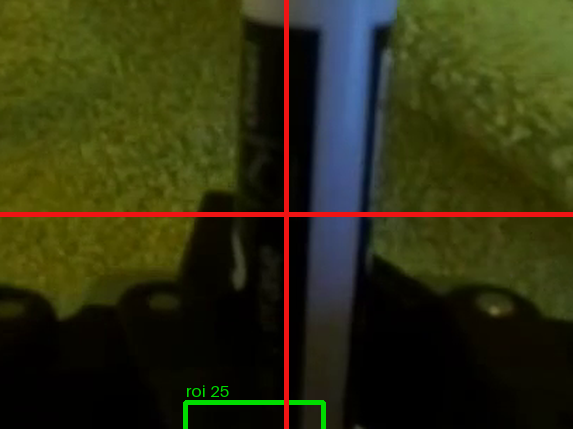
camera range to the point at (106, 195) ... 19 centimeters.
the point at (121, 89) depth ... 19 centimeters.
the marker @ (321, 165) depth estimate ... 13 centimeters.
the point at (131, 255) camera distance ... 19 centimeters.
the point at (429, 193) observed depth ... 19 centimeters.
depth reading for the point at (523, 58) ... 17 centimeters.
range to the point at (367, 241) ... 14 centimeters.
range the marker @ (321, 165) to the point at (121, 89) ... 7 centimeters.
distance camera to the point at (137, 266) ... 19 centimeters.
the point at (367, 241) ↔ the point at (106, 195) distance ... 7 centimeters.
